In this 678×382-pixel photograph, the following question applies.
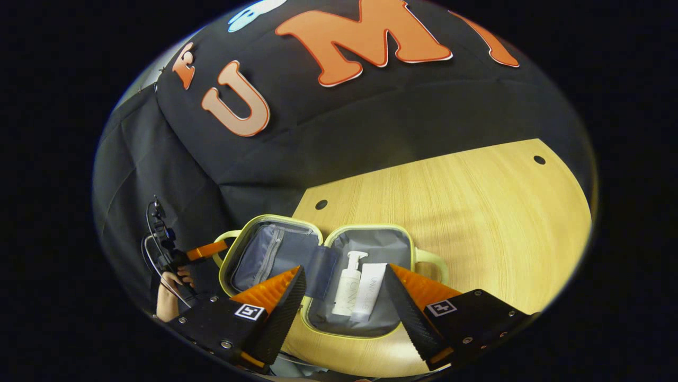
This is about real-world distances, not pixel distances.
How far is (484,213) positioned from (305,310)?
49.5 centimetres

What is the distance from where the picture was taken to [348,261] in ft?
1.321

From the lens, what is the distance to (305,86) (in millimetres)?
358

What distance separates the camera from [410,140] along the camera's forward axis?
1.572 ft

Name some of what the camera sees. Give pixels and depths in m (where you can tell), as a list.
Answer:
- wooden table (476,201): 0.353 m
- white tube (368,292): 0.300 m
- pale yellow-green suitcase (319,327)
- white pump bottle (349,283): 0.330 m

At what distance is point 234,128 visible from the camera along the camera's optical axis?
0.470 m

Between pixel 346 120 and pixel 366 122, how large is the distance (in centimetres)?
6.0

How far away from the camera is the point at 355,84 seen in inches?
13.58

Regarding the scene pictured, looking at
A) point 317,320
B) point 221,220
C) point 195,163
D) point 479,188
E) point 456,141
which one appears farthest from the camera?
point 221,220

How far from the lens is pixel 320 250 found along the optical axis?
0.394 m

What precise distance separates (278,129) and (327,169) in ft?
0.808

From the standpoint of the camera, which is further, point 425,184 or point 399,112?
point 425,184

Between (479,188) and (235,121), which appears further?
(235,121)

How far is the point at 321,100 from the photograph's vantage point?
395 mm

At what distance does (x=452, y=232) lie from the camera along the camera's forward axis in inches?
13.39

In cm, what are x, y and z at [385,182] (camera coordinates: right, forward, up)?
(16.8, 60.0, 5.7)

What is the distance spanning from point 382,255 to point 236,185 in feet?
2.413

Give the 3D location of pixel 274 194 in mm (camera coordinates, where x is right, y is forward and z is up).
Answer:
(-304, 760, 6)
